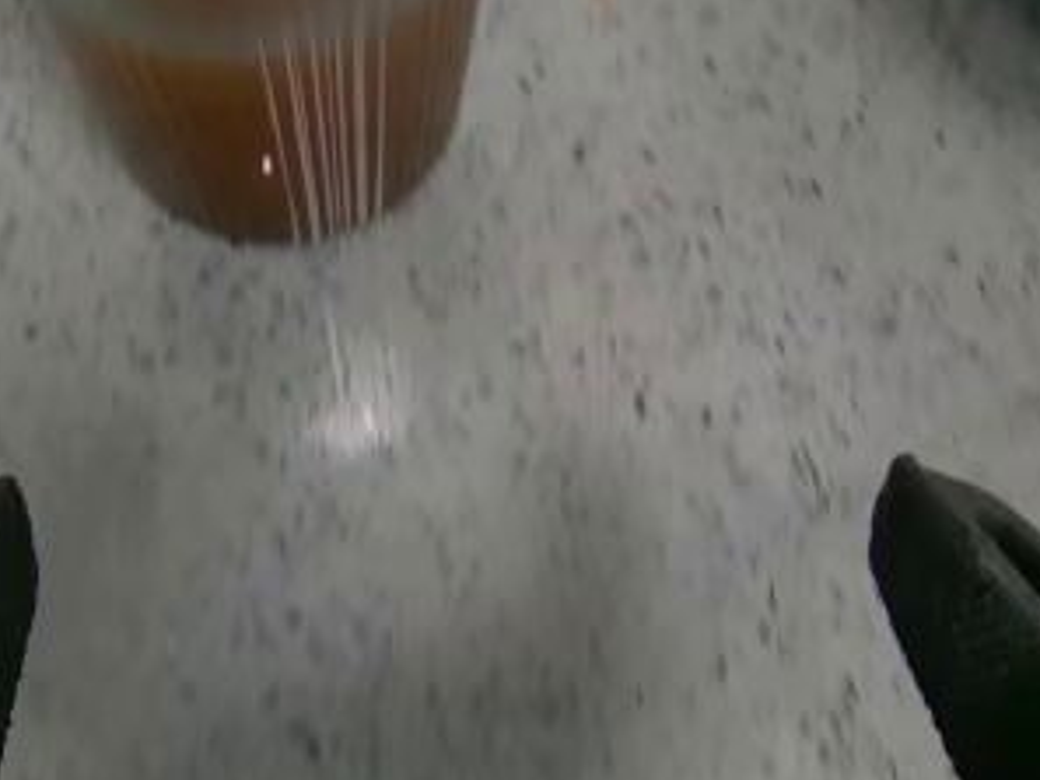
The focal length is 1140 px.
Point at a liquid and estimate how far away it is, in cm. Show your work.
Pixel: (278, 138)
Edges: (85, 83), (460, 83)
Span in the image = 460 - 85 = 375 px
Actual span ≈ 6.3 cm
Distance = focal length × actual span / span in the image = 1140 × 6.3 / 375 = 19.2 cm
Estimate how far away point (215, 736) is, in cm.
19.7
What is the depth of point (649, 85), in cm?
22.5
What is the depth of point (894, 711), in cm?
19.4
